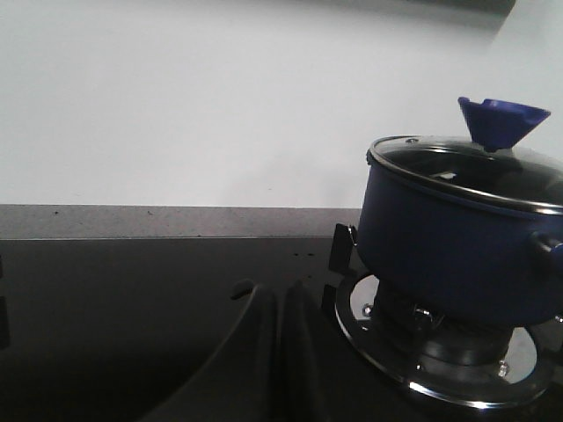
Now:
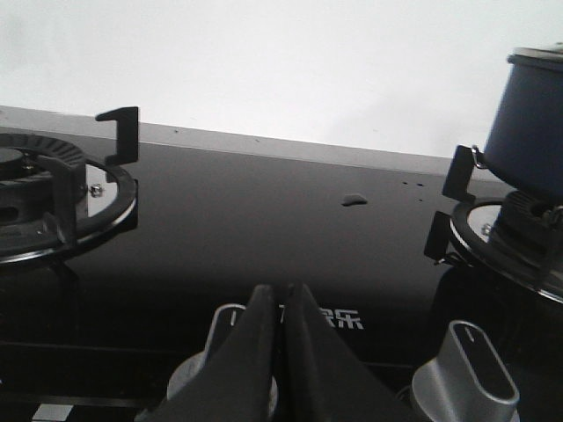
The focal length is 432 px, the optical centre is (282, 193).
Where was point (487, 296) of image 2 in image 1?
hidden
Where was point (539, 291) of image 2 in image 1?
[409, 384]
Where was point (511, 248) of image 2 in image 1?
[386, 332]
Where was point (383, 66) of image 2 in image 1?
[270, 130]
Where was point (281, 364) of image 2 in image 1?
on the gripper
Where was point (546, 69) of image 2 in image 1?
[394, 182]
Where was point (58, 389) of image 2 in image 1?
out of view
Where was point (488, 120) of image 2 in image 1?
hidden
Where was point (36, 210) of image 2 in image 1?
out of view
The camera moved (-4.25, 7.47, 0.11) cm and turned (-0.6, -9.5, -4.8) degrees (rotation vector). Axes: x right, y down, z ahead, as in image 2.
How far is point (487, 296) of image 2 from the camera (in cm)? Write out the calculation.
In image 1: hidden, so can't triangulate
Depth ≈ 28.4 cm
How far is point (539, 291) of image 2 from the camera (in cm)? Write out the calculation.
In image 1: (409, 384)
Lens distortion: small
Corrected for the turn = (409, 384) rotated by (0.6, 9.5, 4.8) degrees = (473, 404)
Parallax in y = 404 - 291 = 113 px
Pixels from centre = 404 - 193 = 211 px
Depth = (focal length × move down - pixels from centre × move ahead) / parallax = (432 × 7.47 - 211 × 0.11) / 113 = (3227.04 - 23.21) / 113 = 3203.83 / 113 = 28.4 cm
